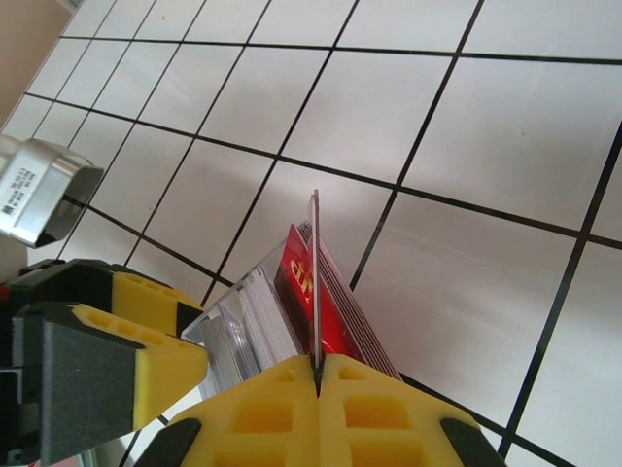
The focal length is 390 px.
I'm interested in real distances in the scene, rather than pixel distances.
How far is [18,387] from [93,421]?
31mm

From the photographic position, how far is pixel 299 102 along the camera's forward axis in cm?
30.0

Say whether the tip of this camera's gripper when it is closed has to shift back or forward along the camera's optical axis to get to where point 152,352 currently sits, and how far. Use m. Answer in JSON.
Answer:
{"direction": "forward", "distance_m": 0.063}

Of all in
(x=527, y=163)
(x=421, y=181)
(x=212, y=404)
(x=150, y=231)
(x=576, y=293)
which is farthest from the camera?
(x=150, y=231)

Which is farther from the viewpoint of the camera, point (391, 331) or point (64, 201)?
point (391, 331)

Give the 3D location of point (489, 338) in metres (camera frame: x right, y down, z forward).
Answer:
(0.088, 0.049, 0.187)

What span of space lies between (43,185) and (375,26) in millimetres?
250

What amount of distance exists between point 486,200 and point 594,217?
1.95 inches

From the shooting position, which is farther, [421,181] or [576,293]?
[421,181]

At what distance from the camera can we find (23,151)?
0.158 m

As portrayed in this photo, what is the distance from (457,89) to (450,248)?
10.5 centimetres

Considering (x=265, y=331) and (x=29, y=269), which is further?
(x=29, y=269)

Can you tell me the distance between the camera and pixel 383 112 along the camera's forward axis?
26.1 centimetres

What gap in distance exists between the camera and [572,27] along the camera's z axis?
22.1cm

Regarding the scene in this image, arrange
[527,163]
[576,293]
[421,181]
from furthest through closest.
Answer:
[421,181] → [527,163] → [576,293]

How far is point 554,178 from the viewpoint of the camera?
0.198 m

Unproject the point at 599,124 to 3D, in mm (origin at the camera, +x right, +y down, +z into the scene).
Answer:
(150, -59, 197)

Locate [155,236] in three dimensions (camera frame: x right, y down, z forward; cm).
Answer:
(-13.1, -0.1, 32.3)

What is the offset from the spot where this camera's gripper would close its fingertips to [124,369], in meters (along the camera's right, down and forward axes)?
(-0.076, 0.018, 0.059)

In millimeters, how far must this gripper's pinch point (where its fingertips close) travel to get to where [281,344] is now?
69

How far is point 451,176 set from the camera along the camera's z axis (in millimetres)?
224

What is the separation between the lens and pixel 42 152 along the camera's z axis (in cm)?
16.0

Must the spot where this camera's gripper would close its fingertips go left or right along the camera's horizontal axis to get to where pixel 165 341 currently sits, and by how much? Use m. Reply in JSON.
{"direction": "left", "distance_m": 0.067}

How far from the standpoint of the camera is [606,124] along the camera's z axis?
0.196 metres

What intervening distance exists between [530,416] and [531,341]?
33 millimetres

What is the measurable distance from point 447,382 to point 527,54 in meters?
0.195

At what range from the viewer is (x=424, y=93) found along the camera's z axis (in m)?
0.251
